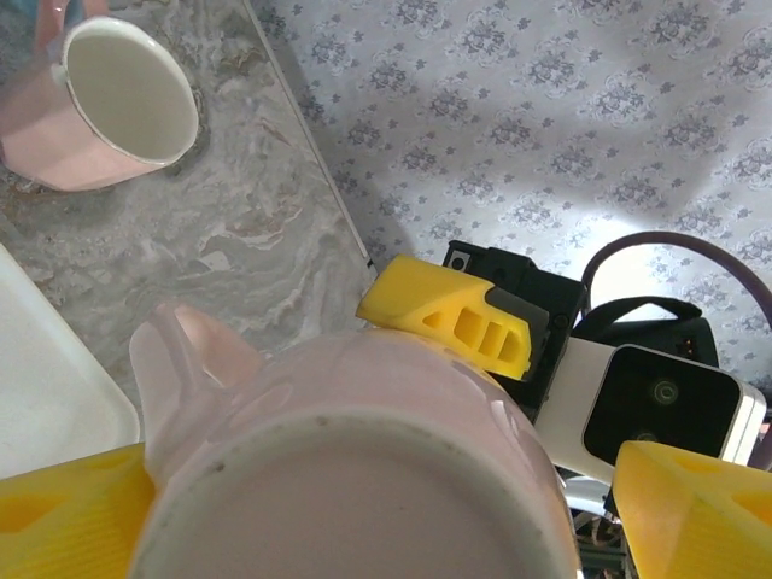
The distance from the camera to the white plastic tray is 313 millimetres.
